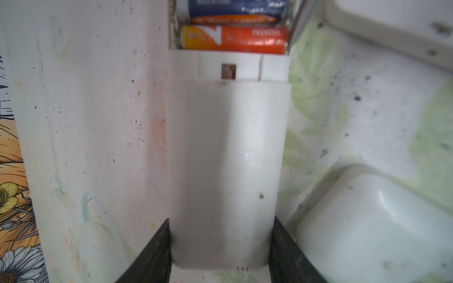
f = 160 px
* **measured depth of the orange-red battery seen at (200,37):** 62 mm
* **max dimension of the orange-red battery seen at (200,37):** 41 mm
